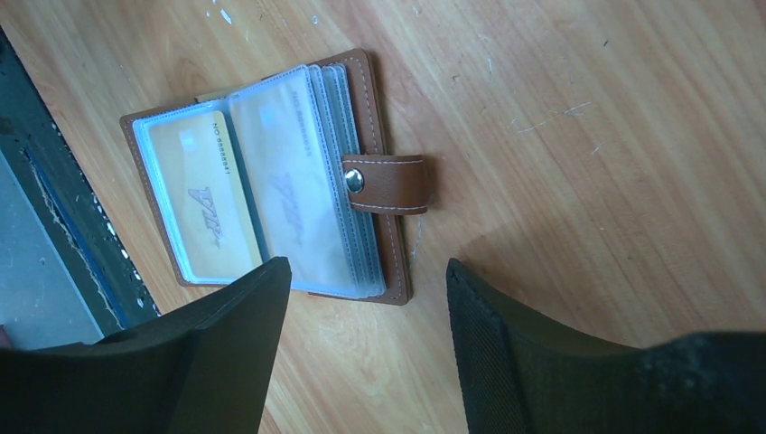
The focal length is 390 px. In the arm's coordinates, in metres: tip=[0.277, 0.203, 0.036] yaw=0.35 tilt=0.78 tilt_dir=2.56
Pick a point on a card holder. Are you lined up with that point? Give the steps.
Card holder: pixel (304, 145)
Going straight down, the gripper lands at: (376, 258)
Error right in the picture ≈ -0.028 m
Error up in the picture ≈ 0.044 m
Picture right, in the arm's axes = (cos(yaw), sin(yaw)) = (cos(0.35), sin(0.35)) = (0.939, 0.343)
Picture up, in the arm's axes = (-sin(yaw), cos(yaw)) = (-0.343, 0.939)
Move = error right × picture right + error up × picture up = -0.028 × (0.939, 0.343) + 0.044 × (-0.343, 0.939) = (-0.041, 0.032) m
Goal = tip + move = (0.277, 0.203) + (-0.041, 0.032) = (0.236, 0.235) m
Length of the move = √((-0.041)² + 0.032²) = 0.052 m
Lined up (within 0.02 m)? 0.052 ≥ 0.02, so no
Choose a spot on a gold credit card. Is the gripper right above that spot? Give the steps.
Gold credit card: pixel (219, 253)
Going straight down, the gripper lands at: (376, 258)
Error right in the picture ≈ -0.096 m
Error up in the picture ≈ -0.016 m
Picture right, in the arm's axes = (cos(yaw), sin(yaw)) = (cos(0.35), sin(0.35)) = (0.939, 0.343)
Picture up, in the arm's axes = (-sin(yaw), cos(yaw)) = (-0.343, 0.939)
Move = error right × picture right + error up × picture up = -0.096 × (0.939, 0.343) + (-0.016) × (-0.343, 0.939) = (-0.085, -0.048) m
Goal = tip + move = (0.277, 0.203) + (-0.085, -0.048) = (0.192, 0.155) m
Length of the move = √((-0.085)² + (-0.048)²) = 0.098 m
Lined up (within 0.02 m)? 0.098 ≥ 0.02, so no
